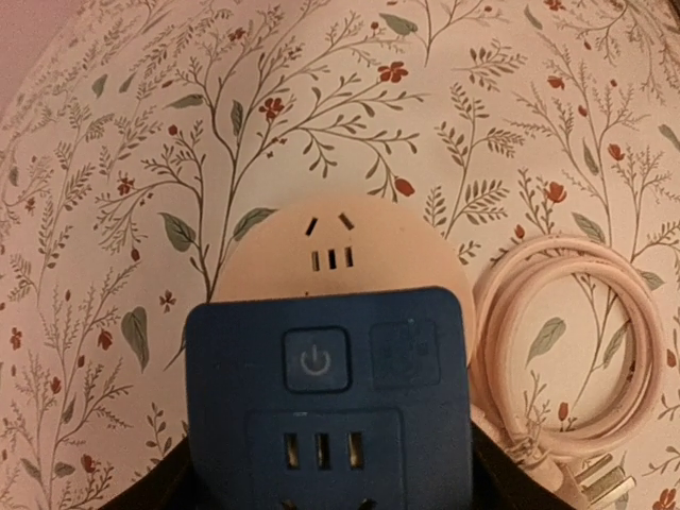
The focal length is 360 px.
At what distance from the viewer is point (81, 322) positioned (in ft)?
0.588

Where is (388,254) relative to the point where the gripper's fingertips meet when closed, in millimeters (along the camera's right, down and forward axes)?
(18, -51, 39)

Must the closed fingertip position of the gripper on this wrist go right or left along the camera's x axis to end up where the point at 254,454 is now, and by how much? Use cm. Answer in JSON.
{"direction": "left", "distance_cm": 1.7}

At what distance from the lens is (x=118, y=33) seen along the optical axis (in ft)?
0.896

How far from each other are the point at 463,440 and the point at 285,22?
271 mm

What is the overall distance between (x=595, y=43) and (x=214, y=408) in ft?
1.009

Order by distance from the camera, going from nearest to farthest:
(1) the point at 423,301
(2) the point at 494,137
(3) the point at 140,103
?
(1) the point at 423,301
(2) the point at 494,137
(3) the point at 140,103

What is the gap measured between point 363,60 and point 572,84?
13.5cm

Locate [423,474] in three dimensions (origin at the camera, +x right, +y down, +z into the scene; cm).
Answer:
(1.7, 4.4, 6.0)

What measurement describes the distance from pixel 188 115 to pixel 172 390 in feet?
0.549

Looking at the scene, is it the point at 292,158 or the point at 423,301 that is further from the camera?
the point at 292,158

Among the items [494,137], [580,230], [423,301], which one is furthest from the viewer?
[494,137]

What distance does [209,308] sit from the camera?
7.1cm

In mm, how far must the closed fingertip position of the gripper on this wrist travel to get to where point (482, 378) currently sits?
79

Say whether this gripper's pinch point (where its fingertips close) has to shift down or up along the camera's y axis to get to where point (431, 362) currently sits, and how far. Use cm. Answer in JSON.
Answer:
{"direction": "up", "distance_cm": 3.1}

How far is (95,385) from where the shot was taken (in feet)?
0.544

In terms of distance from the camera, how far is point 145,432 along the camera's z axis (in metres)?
0.154

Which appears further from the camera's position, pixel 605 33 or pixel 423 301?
pixel 605 33

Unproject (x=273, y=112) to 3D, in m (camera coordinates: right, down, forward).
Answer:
(-0.037, -0.081, 0.201)

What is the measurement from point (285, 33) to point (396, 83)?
0.096 metres

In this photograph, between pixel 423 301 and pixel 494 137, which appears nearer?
pixel 423 301

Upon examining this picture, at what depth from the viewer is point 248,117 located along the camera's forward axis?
0.667 ft

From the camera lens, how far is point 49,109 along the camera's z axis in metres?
0.256

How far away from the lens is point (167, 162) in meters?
0.203

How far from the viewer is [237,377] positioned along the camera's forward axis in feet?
0.221

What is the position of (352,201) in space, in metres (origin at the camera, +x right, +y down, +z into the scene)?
(0.006, -0.019, 0.139)

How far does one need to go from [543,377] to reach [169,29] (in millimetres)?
365
